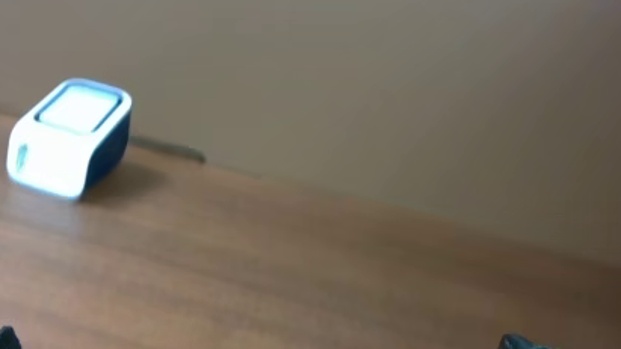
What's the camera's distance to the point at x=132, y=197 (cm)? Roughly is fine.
Its depth is about 51 cm.
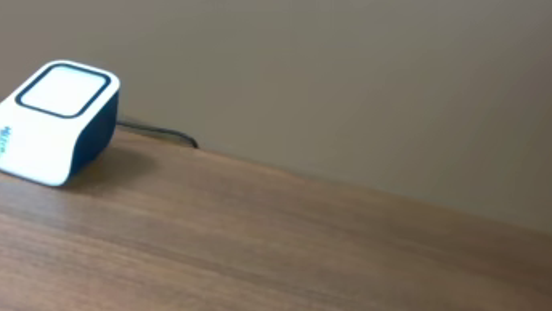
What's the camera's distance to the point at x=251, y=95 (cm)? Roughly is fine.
Its depth is about 61 cm.
